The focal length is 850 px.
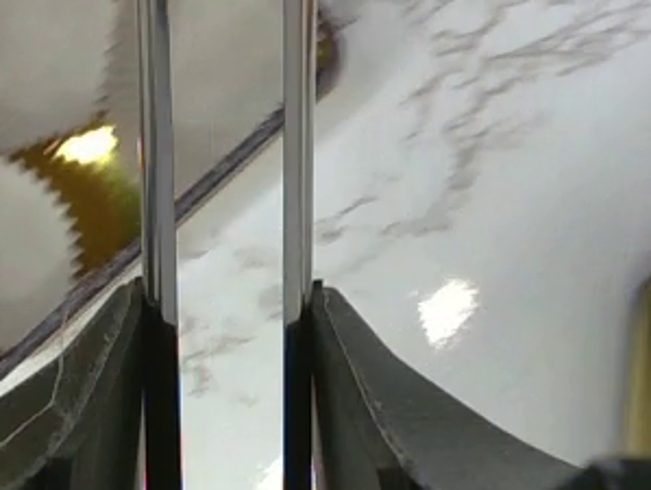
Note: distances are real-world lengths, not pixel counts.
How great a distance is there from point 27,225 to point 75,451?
20.7 centimetres

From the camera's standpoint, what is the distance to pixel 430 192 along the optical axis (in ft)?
0.969

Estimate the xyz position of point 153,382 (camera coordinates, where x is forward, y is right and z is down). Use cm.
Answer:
(12.4, -2.5, 2.0)

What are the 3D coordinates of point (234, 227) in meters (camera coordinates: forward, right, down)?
(0.300, -0.033, -0.006)

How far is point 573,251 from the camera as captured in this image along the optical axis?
0.296 meters

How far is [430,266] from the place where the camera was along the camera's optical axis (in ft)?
0.982

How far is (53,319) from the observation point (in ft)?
0.885

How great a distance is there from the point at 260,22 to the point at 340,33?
0.116ft

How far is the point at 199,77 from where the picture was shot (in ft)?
0.877

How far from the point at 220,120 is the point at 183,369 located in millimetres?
96

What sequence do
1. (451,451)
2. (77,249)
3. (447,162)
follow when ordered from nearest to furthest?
(451,451)
(77,249)
(447,162)

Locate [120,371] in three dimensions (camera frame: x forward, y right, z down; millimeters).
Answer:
(104, -25, 15)

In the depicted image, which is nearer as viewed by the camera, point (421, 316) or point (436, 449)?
point (436, 449)

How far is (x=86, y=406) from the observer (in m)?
0.092

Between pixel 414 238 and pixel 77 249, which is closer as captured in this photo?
pixel 77 249

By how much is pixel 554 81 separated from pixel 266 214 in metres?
0.106

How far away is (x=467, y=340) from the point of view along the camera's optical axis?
0.993 ft

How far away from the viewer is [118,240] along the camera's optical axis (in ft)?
0.883

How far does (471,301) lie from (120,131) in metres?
0.132

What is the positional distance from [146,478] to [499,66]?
208mm

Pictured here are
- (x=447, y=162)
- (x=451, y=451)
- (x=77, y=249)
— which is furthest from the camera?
(x=447, y=162)

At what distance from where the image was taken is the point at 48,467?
0.240 feet

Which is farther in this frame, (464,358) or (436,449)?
(464,358)
